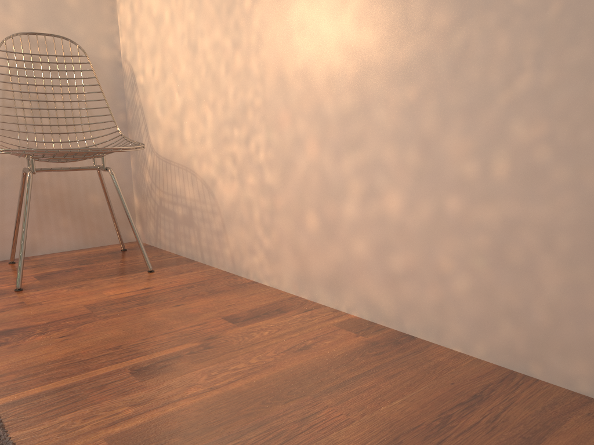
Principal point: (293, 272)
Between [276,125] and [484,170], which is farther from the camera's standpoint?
[276,125]

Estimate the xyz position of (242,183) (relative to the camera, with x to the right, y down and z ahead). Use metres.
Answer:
(-0.17, -0.31, 1.77)

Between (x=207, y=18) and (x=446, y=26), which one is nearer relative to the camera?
(x=446, y=26)

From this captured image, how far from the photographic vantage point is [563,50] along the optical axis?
3.05 feet

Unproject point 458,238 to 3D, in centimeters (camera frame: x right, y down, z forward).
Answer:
(38, -8, 116)

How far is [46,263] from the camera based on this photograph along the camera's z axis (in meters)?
2.10

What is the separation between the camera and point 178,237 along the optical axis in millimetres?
2193

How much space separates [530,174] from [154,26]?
1646mm

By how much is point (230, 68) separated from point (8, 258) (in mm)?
1260

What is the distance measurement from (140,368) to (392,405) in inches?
22.0

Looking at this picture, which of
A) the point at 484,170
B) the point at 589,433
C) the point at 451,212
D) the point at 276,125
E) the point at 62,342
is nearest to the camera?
the point at 589,433

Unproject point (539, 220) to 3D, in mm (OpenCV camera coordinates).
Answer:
(489, -103, 1018)

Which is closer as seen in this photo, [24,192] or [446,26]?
[446,26]

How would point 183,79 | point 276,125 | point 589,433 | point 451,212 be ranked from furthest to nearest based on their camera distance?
point 183,79, point 276,125, point 451,212, point 589,433

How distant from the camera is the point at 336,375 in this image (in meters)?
1.10

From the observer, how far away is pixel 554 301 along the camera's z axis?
1.02 metres

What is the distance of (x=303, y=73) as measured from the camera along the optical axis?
4.76 feet

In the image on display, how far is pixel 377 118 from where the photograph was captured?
1277 millimetres

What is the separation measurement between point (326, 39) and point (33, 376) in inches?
43.2

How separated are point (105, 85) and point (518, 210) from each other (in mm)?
1928

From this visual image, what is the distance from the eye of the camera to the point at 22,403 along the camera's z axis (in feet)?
3.27

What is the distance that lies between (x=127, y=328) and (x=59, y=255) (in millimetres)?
1059

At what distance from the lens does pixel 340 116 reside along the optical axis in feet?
4.49
